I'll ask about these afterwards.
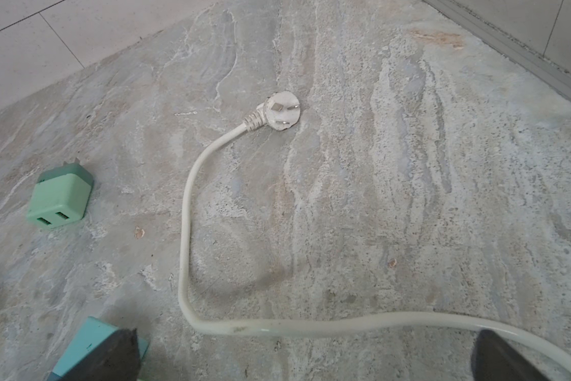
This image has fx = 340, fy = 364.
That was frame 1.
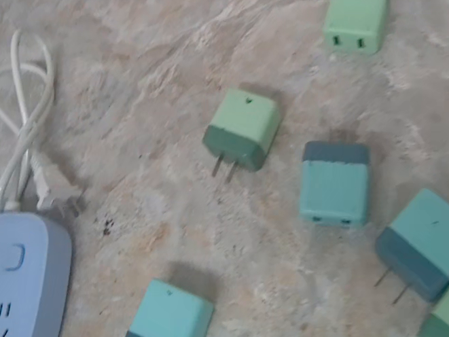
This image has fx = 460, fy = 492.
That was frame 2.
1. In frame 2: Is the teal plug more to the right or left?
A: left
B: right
B
